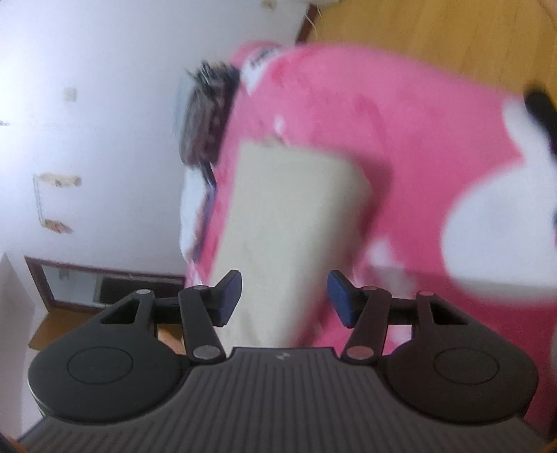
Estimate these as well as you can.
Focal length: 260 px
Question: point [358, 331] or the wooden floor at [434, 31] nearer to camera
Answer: point [358, 331]

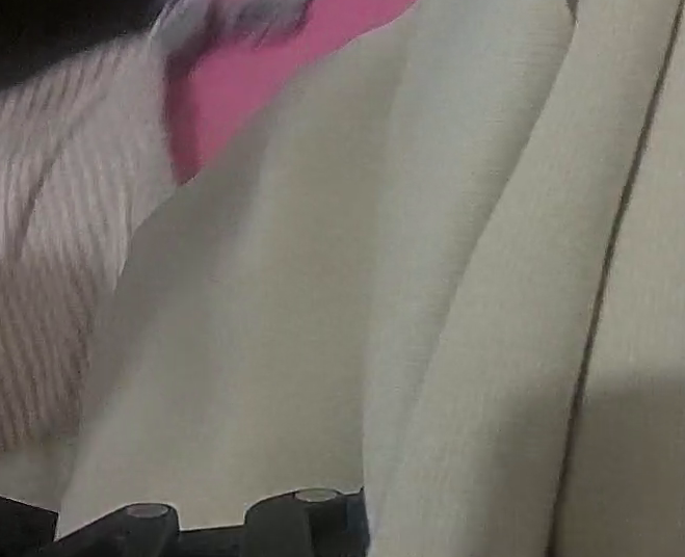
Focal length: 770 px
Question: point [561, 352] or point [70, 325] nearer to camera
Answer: point [561, 352]

